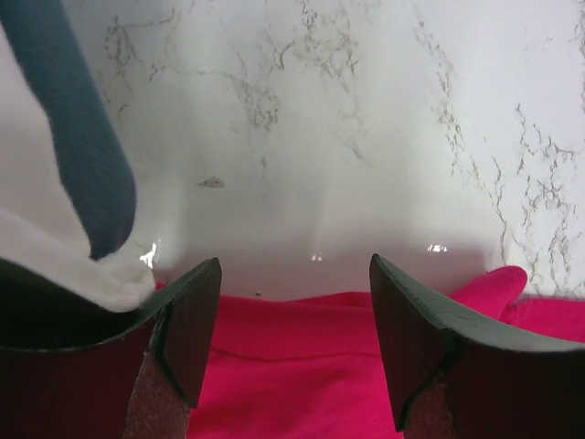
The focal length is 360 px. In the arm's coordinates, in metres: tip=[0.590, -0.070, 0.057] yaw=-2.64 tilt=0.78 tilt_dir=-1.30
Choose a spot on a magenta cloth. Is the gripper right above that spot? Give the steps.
Magenta cloth: at (295, 372)
Spot straight below the gripper: (278, 247)
Error right in the image ≈ 0.007 m
Error up in the image ≈ -0.066 m
Image right, in the arm's axes = (cos(yaw), sin(yaw)) = (cos(-2.64), sin(-2.64)) = (-0.877, -0.481)
Image up, in the arm's axes = (-sin(yaw), cos(yaw)) = (0.481, -0.877)
Move = error right · image right + error up · image up = 0.007 · (-0.877, -0.481) + (-0.066) · (0.481, -0.877) = (-0.038, 0.055) m
Goal = tip + move = (0.590, -0.070) + (-0.038, 0.055) = (0.552, -0.015) m
Length of the move = √((-0.038)² + 0.055²) = 0.067 m
Lined up (within 0.02 m)? 0.067 ≥ 0.02, so no
